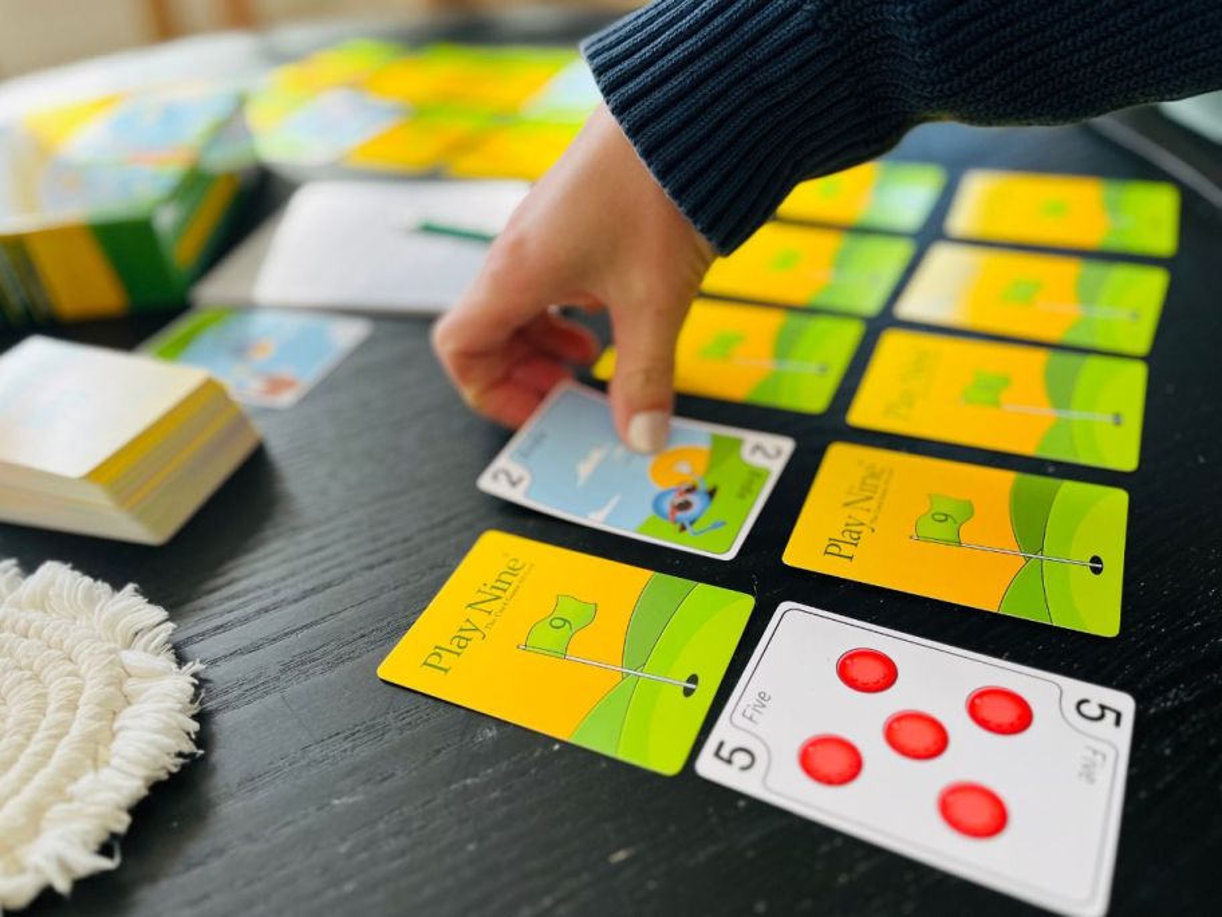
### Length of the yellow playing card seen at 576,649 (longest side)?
8cm

